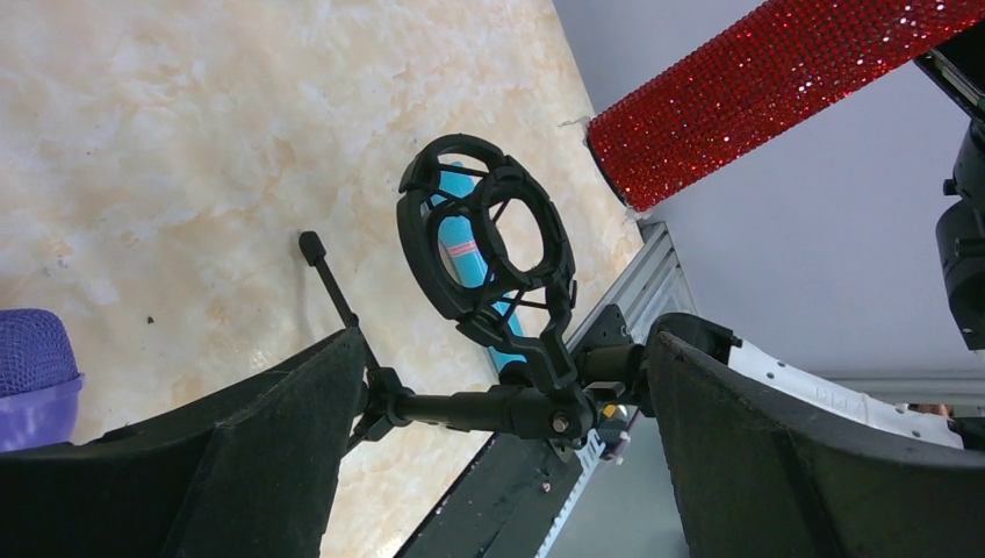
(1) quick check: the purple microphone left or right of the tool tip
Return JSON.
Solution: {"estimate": "left"}
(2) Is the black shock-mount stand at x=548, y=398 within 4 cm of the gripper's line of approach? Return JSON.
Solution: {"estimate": false}
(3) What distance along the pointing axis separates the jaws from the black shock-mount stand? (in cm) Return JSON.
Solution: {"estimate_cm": 2}
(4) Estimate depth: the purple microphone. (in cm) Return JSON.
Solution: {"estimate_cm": 19}
